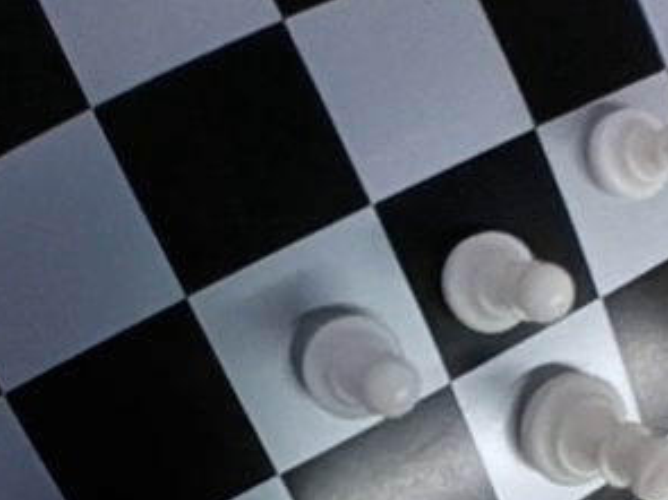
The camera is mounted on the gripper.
**What gripper opening do I need for the white chessmen at column 501, row 288, in metres? Digits only.**
0.015

